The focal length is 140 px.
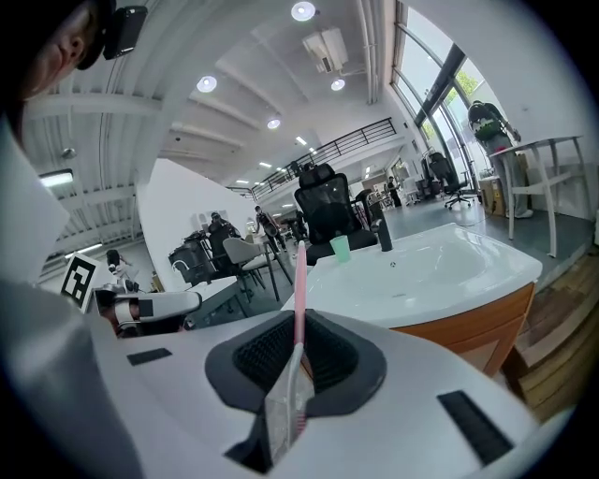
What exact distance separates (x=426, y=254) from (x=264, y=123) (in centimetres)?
680.1

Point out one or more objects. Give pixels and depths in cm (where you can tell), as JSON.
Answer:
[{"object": "dark tap", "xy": [384, 234], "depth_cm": 45.6}, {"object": "toothbrush", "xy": [300, 294], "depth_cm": 11.6}, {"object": "green cup", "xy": [340, 246], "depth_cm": 51.4}, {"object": "sink counter", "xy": [468, 276]}, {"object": "black office chair", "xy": [322, 210], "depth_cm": 125.1}]

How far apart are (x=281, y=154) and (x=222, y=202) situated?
11.912ft

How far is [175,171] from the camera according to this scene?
259.5 centimetres

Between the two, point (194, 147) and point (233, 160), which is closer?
point (194, 147)

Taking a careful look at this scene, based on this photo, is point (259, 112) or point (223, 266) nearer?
point (223, 266)

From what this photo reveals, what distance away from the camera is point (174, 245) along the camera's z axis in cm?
211.4

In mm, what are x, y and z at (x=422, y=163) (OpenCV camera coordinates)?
(3694, -2345, 3190)

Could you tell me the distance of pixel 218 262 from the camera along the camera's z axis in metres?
1.727

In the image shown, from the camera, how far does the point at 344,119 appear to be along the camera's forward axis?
454.1 cm

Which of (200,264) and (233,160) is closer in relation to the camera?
(200,264)

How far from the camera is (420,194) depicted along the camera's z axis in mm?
3731

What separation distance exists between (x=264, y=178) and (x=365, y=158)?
451.2cm

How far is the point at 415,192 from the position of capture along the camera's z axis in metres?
3.867

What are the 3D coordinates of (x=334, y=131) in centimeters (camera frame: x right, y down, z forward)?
(138.9, -447.4, 489.1)

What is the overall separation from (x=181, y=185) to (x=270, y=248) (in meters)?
3.118

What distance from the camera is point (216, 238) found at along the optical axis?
5.915 feet

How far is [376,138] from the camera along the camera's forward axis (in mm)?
4354
